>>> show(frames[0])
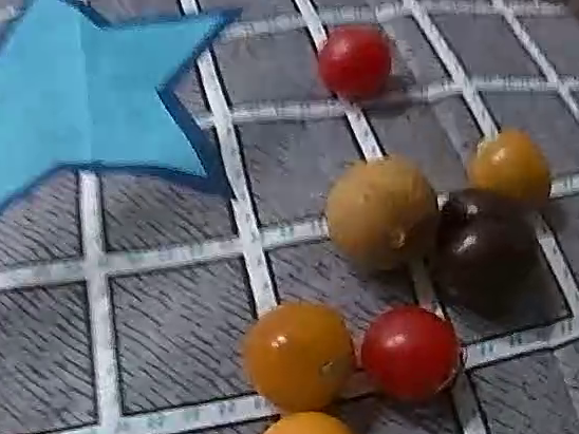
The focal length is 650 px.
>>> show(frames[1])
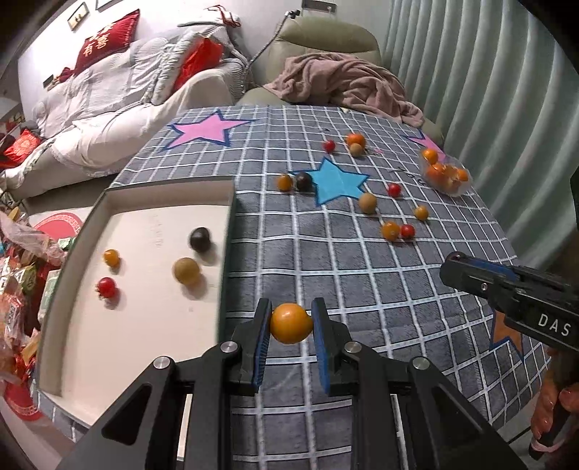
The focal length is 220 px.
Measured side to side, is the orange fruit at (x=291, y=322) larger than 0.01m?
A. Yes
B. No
A. Yes
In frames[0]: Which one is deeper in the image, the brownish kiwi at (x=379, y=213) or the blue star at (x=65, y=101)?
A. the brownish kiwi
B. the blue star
B. the blue star
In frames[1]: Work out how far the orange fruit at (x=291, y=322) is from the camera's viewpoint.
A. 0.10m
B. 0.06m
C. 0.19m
A. 0.10m
